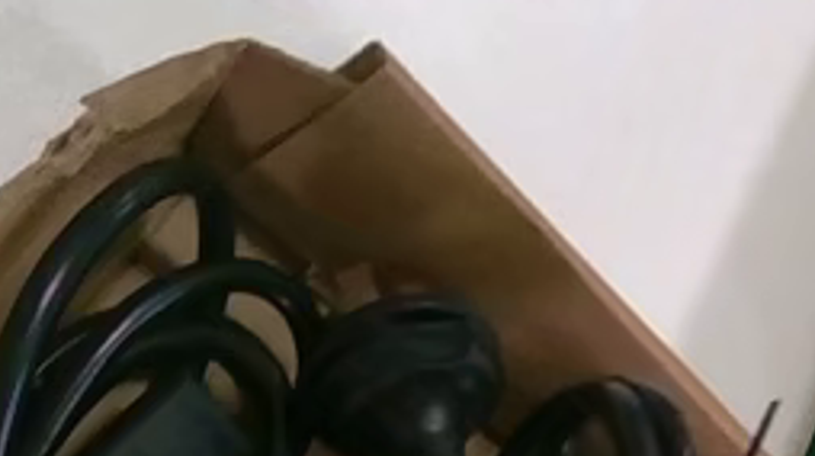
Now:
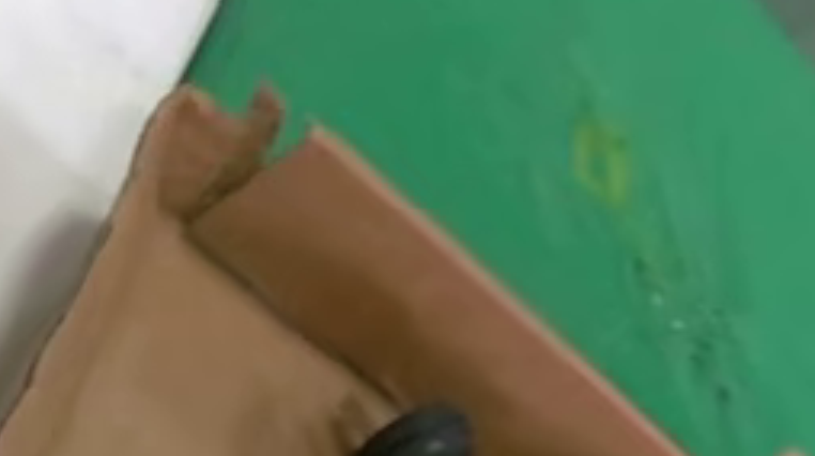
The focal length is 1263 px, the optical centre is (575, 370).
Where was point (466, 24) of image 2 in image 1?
out of view
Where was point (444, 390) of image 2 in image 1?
out of view
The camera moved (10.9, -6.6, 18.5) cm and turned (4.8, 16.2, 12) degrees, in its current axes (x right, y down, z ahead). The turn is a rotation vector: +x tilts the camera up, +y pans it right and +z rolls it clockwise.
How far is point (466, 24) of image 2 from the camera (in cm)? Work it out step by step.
Same point in image 1: out of view, so can't triangulate
Depth ≈ 50.5 cm
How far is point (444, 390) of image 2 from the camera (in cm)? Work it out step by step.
Same point in image 1: out of view, so can't triangulate
Depth ≈ 36.9 cm
